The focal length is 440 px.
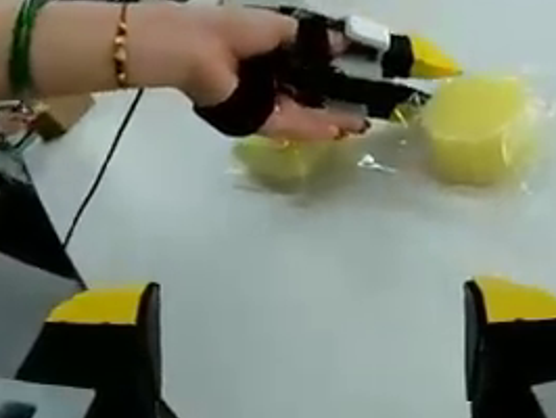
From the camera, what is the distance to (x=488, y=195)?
0.853 ft

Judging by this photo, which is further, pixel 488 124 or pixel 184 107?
pixel 184 107

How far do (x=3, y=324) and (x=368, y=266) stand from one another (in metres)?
0.334

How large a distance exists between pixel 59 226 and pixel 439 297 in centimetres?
65.1

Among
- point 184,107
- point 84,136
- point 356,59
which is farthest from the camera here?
point 84,136

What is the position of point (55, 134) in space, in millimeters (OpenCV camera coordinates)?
(-741, -206, 1323)

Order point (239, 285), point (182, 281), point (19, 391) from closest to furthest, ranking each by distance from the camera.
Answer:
1. point (19, 391)
2. point (239, 285)
3. point (182, 281)

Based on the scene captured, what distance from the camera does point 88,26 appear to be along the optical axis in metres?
0.235

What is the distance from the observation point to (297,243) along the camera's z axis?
342 millimetres

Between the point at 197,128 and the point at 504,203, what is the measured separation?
0.479 metres

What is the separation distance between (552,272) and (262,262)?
216 mm

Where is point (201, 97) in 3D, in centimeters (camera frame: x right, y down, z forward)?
(-4.8, -6.7, 26.3)

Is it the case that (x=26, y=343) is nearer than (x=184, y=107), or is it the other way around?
(x=26, y=343)

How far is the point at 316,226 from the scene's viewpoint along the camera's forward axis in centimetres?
34.2

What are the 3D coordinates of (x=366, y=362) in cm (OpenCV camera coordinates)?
(4.8, 9.0, 23.8)

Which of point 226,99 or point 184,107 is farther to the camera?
point 184,107

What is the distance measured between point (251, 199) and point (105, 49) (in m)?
0.215

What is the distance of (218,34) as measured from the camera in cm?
25.6

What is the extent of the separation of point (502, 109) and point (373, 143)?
0.139m

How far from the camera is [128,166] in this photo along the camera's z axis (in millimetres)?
699

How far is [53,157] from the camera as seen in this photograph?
1.146 meters

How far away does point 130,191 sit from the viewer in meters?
0.617

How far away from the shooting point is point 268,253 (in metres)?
0.353
